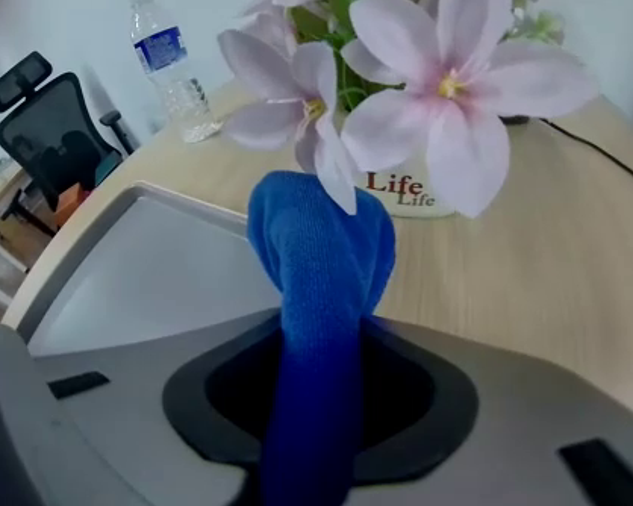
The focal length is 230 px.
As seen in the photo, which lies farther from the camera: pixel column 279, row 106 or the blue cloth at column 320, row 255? blue cloth at column 320, row 255
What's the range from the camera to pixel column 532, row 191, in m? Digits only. 0.16
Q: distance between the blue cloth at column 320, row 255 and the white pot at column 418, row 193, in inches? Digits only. 4
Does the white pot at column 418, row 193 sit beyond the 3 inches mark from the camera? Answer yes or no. Yes.
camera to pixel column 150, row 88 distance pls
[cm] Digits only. 73
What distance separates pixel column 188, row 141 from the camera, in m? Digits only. 0.30
